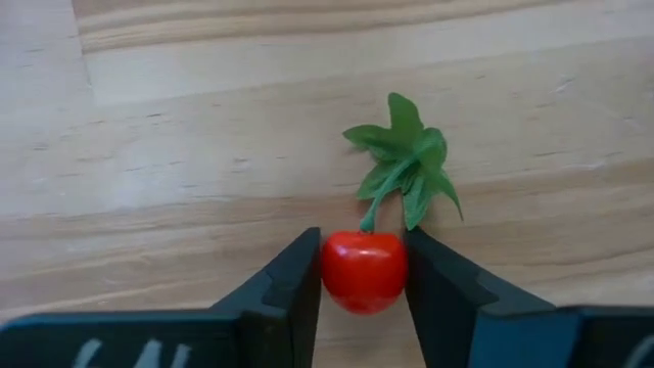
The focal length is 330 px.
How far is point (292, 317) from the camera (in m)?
0.06
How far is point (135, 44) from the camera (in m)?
0.10
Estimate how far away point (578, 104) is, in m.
0.10
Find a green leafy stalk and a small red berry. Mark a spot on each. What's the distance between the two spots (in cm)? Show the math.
Green leafy stalk: pixel (404, 163), depth ≈ 10.1 cm
Small red berry: pixel (365, 268), depth ≈ 9.2 cm
Gap in the image plane ≈ 3.2 cm
Depth gap = 10.1 - 9.2 = 0.9 cm
Total distance = sqrt(gap in the image plane^2 + depth gap^2) = sqrt(3.2^2 + 0.9^2) = 3.3 cm
